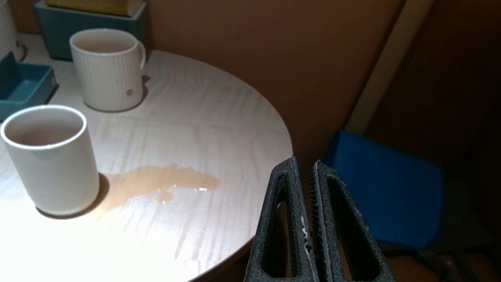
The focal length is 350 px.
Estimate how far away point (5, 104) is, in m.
0.468
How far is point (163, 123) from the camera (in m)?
0.550
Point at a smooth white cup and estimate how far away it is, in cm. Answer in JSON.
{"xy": [55, 147], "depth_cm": 32.5}
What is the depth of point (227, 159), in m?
0.506
